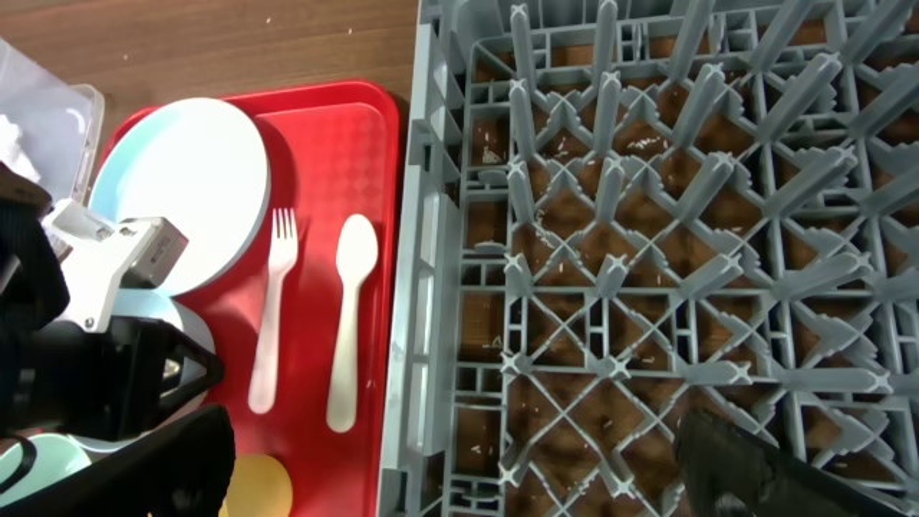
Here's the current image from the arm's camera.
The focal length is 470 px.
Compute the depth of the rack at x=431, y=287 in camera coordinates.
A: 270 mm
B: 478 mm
A
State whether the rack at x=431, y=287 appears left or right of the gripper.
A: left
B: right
A
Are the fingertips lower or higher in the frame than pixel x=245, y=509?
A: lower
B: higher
B
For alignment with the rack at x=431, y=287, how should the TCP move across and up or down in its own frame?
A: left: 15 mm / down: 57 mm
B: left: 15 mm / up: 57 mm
A
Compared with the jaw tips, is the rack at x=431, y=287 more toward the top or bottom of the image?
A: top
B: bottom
A
